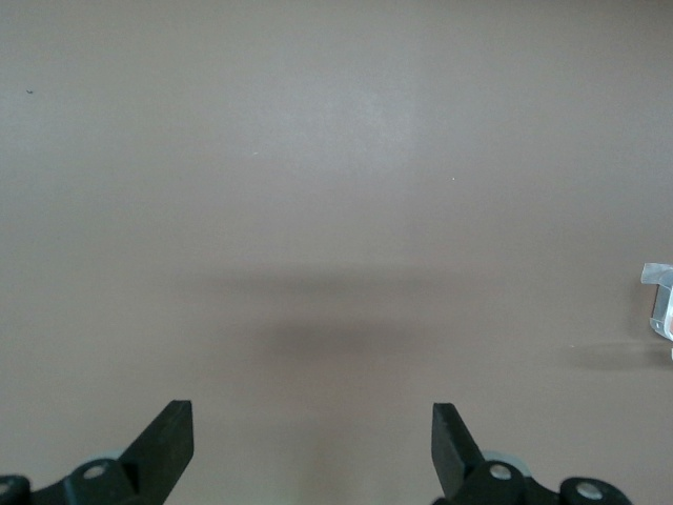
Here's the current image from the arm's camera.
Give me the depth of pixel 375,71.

54.6cm

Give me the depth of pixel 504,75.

54.6cm

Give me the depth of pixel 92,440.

63.3cm

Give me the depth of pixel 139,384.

61.8cm

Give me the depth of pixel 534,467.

63.5cm

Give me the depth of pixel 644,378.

61.1cm

